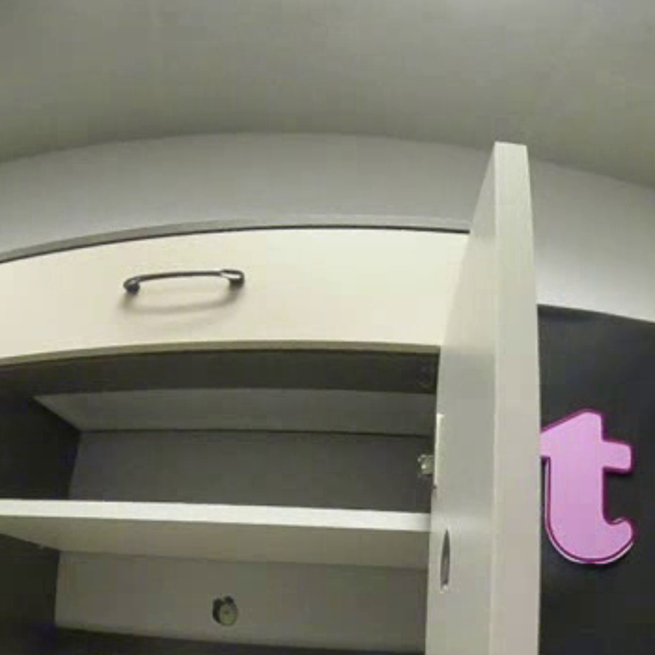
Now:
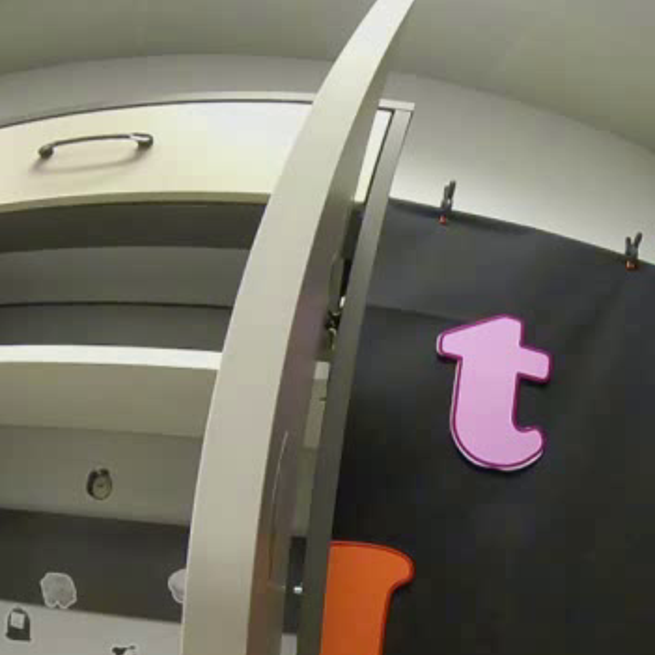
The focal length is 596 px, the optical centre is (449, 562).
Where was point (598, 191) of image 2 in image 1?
[649, 259]
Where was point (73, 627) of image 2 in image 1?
out of view
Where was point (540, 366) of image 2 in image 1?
[623, 457]
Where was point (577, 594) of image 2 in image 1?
out of view
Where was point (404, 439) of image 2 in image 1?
hidden
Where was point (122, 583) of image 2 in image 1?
out of view
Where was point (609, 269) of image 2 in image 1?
out of view
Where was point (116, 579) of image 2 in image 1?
out of view
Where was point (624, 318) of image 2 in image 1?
out of view
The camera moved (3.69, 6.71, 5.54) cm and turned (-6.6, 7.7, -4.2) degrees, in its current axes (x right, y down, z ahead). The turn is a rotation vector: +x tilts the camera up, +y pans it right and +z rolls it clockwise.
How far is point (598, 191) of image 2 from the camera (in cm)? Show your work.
Same point in image 1: (649, 259)
Lens distortion: too large to triangulate
Depth ≈ 168.0 cm
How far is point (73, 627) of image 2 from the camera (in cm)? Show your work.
Same point in image 1: out of view, so can't triangulate
Depth ≈ 60.5 cm
